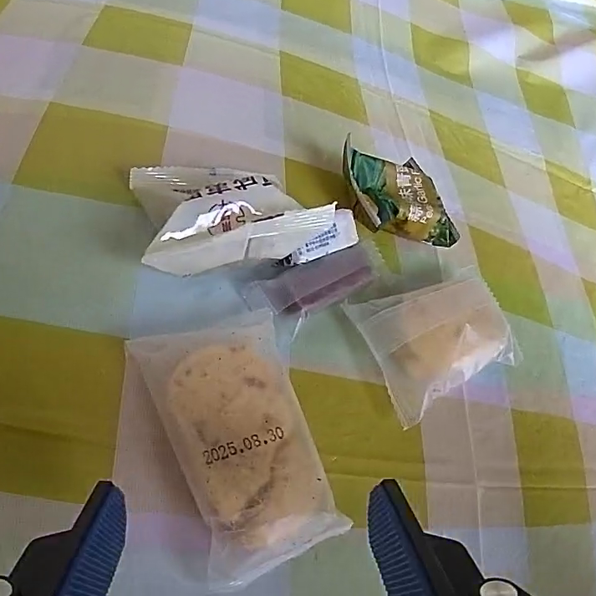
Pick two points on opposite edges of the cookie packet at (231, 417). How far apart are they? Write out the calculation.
True span ≈ 7.7 cm
Edge pixels: (200, 330), (284, 561)
Span in pixels = sqrt((284 - 200)^2 + (561 - 330)^2) = 246 px
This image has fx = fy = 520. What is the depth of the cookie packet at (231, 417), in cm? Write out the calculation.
Depth = focal length * true span / span in pixels = 520 * 7.7 / 246 = 16.3 cm
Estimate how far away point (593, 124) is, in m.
0.368
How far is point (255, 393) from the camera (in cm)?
15.7
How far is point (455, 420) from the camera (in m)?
0.203
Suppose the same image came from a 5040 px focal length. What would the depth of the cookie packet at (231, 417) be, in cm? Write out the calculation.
Depth = focal length * true span / span in pixels = 5040 * 7.7 / 246 = 157.8 cm
